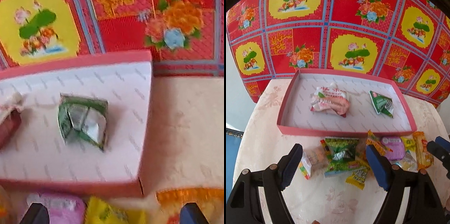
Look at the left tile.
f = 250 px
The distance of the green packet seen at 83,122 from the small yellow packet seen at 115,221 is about ten centimetres.
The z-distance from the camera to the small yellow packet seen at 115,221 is seventeen centimetres.
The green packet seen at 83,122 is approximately five centimetres in width.
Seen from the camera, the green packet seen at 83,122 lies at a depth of twenty-two centimetres.
